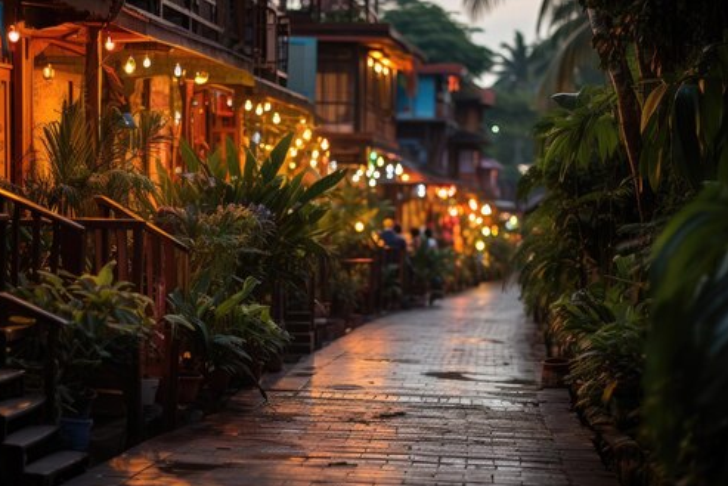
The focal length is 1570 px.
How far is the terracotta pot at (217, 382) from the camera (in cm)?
1460.9
